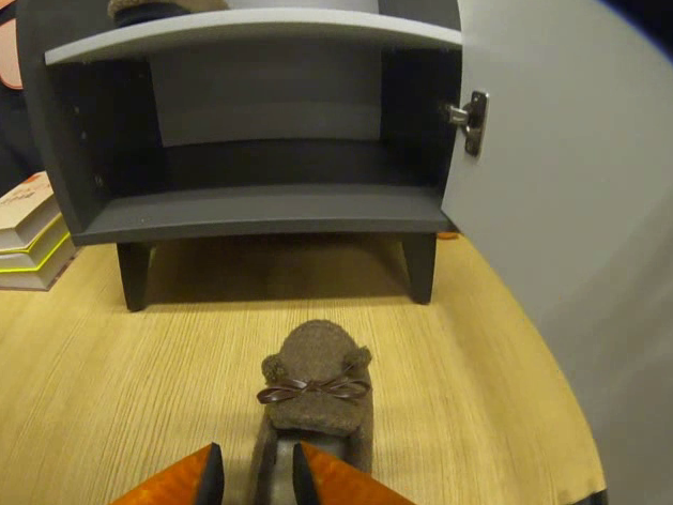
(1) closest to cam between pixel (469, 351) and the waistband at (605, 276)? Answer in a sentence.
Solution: I don't see the waistband anywhere in the frame.
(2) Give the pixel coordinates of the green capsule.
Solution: I can't tell, because I don't see any green capsule.
